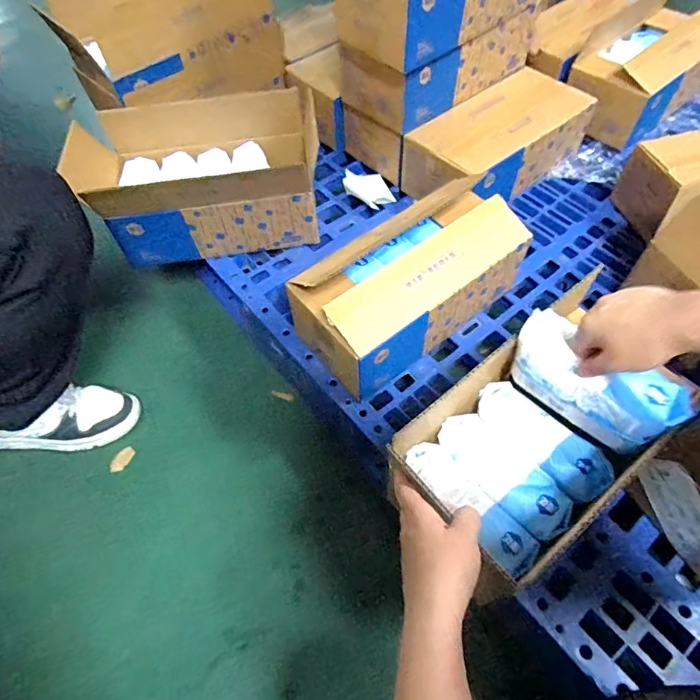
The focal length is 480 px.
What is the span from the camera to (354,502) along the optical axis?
77.7 cm

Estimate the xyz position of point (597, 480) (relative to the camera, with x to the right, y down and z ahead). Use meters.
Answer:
(0.262, 0.138, 0.504)

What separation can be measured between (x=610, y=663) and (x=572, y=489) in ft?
0.62

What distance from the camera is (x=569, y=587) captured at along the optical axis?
544 millimetres

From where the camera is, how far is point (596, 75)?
34.82 inches

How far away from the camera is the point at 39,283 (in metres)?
0.79

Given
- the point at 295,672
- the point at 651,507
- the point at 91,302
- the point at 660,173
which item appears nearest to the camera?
the point at 651,507

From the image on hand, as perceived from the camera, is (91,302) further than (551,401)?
Yes

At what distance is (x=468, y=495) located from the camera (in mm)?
497

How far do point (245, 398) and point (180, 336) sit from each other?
17.8 cm

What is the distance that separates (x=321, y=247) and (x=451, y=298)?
0.30 meters

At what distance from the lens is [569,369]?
472mm

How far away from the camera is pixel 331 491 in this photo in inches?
30.82

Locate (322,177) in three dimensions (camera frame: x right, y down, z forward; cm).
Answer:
(-5.7, -35.0, 97.0)

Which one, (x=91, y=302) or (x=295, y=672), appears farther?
(x=91, y=302)

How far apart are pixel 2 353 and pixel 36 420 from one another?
0.388 ft

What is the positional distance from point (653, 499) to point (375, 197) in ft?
2.11

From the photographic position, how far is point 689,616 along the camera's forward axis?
526 millimetres

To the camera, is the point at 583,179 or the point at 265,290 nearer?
the point at 265,290

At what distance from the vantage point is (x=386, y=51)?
69.9 centimetres

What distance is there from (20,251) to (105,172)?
0.607ft

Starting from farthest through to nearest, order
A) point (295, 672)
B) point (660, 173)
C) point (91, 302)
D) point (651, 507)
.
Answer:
point (91, 302), point (660, 173), point (295, 672), point (651, 507)

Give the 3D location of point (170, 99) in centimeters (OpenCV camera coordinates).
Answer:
(-30.0, -41.9, 79.7)
